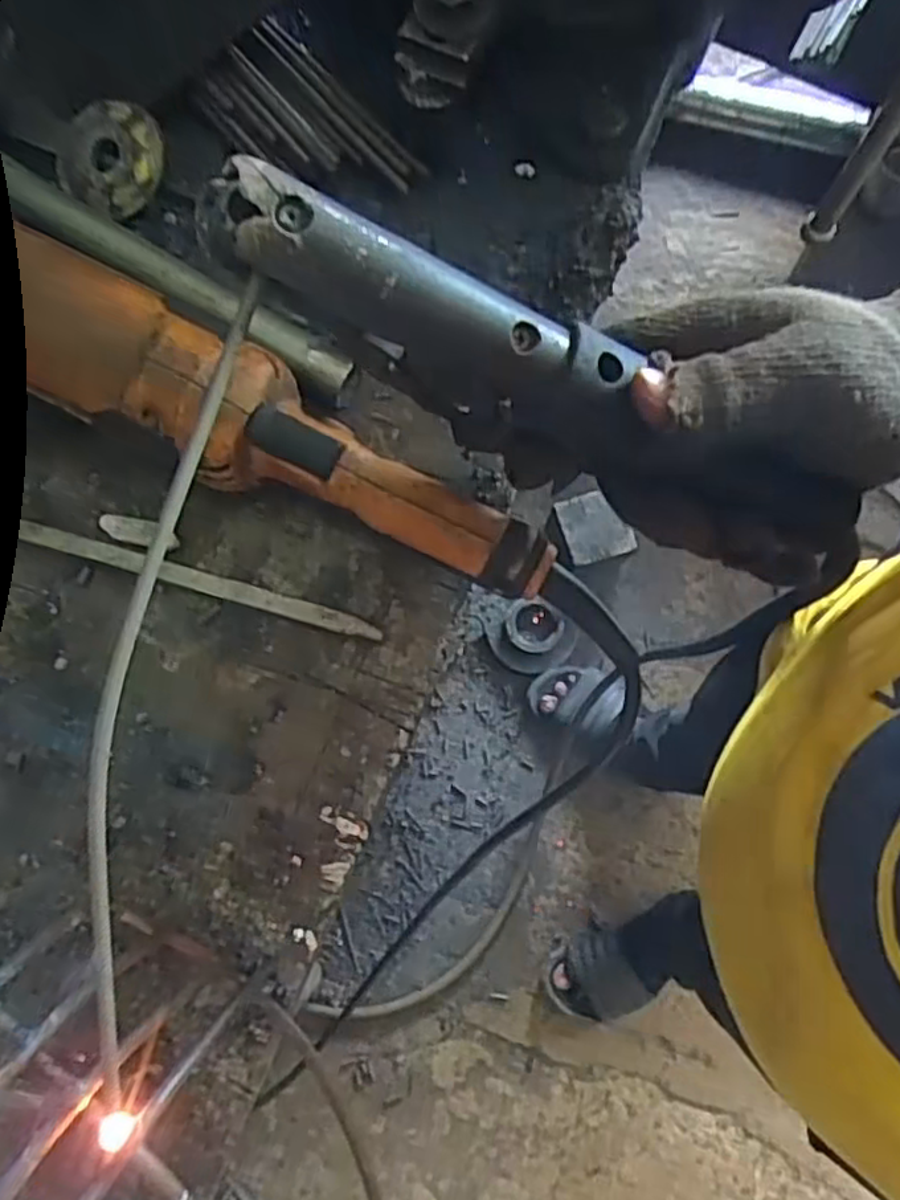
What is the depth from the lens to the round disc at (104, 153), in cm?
39.6
